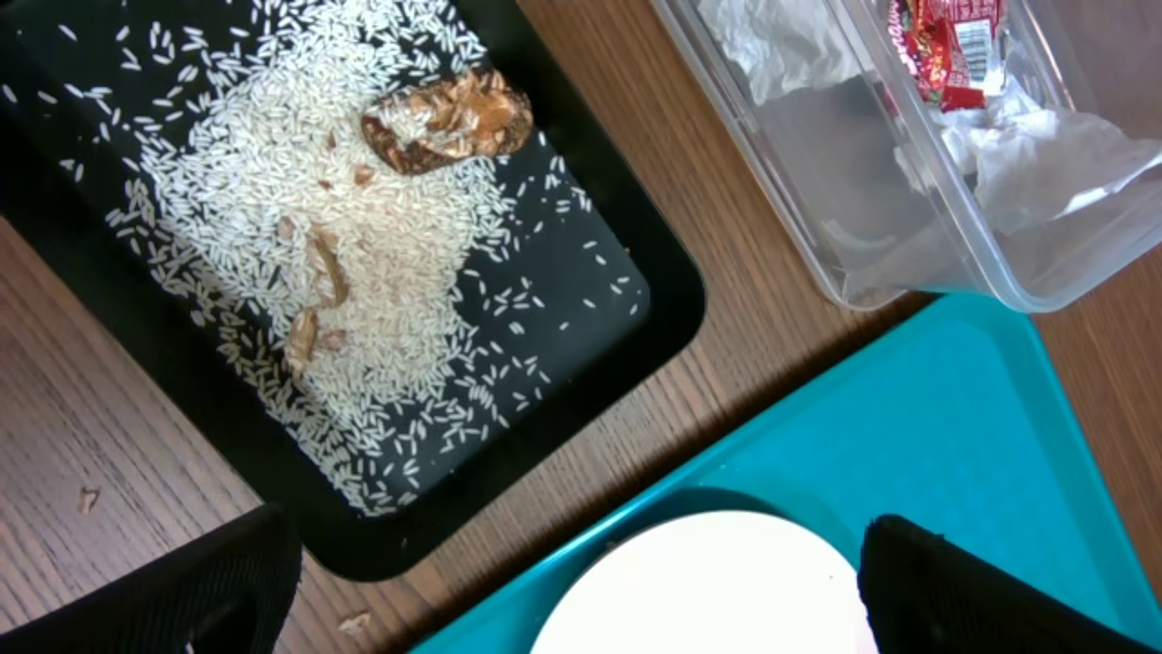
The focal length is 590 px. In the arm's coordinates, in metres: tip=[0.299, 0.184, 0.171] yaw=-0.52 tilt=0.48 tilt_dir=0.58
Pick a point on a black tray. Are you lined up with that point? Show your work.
Black tray: at (369, 547)
Where the gripper would land: (492, 391)
Error right in the image ≈ -0.051 m
Error up in the image ≈ -0.062 m
Image right, in the arm's axes = (cos(yaw), sin(yaw)) = (cos(-0.52), sin(-0.52)) = (0.868, -0.497)
Image up, in the arm's axes = (-sin(yaw), cos(yaw)) = (0.497, 0.868)
Move = error right · image right + error up · image up = -0.051 · (0.868, -0.497) + (-0.062) · (0.497, 0.868) = (-0.075, -0.028) m
New position = tip + move = (0.299, 0.184) + (-0.075, -0.028) = (0.224, 0.156) m
Distance to move = √((-0.075)² + (-0.028)²) = 0.080 m
Lined up (within 0.02 m)? 0.080 ≥ 0.02, so no
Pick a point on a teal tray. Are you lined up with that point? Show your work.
Teal tray: at (930, 435)
Where the gripper would land: (492, 391)
Error right in the image ≈ 0.235 m
Error up in the image ≈ -0.029 m
Image right, in the arm's axes = (cos(yaw), sin(yaw)) = (cos(-0.52), sin(-0.52)) = (0.868, -0.497)
Image up, in the arm's axes = (-sin(yaw), cos(yaw)) = (0.497, 0.868)
Move = error right · image right + error up · image up = 0.235 · (0.868, -0.497) + (-0.029) · (0.497, 0.868) = (0.190, -0.142) m
New position = tip + move = (0.299, 0.184) + (0.190, -0.142) = (0.489, 0.042) m
Distance to move = √(0.190² + (-0.142)²) = 0.237 m
Lined up (within 0.02 m)? 0.237 ≥ 0.02, so no
